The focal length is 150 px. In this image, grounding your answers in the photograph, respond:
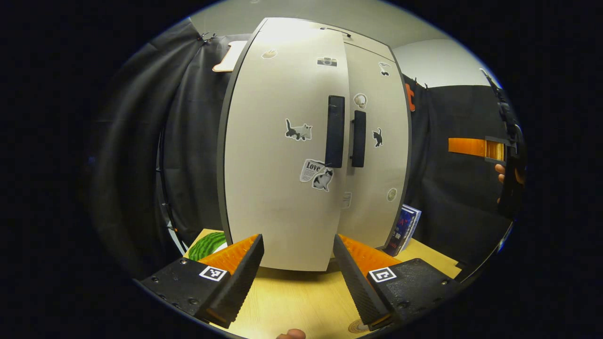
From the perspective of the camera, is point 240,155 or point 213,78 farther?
point 213,78

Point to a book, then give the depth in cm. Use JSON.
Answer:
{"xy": [405, 226], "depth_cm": 38.9}

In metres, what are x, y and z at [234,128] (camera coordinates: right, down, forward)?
(-0.119, -0.087, 0.243)

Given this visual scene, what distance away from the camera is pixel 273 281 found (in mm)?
359

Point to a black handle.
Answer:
(335, 131)

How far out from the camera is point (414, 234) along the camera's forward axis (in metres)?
0.638

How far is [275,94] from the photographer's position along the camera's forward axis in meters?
0.229

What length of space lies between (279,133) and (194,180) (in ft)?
1.848

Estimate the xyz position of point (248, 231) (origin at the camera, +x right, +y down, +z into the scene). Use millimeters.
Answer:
(-107, 139, 270)

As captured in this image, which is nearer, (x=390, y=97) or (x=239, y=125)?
(x=239, y=125)

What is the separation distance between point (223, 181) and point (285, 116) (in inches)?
6.93

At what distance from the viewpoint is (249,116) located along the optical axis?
238 mm

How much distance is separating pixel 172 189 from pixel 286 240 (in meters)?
0.600

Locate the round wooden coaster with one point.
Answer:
(356,325)

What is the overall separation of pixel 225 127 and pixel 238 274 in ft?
0.863

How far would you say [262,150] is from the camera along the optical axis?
0.245 metres

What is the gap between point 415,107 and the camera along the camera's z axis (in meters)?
0.623

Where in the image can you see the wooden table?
(292, 301)

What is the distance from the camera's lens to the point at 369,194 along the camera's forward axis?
1.048 feet

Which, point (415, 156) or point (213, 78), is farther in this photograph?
point (415, 156)

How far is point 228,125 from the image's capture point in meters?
0.243
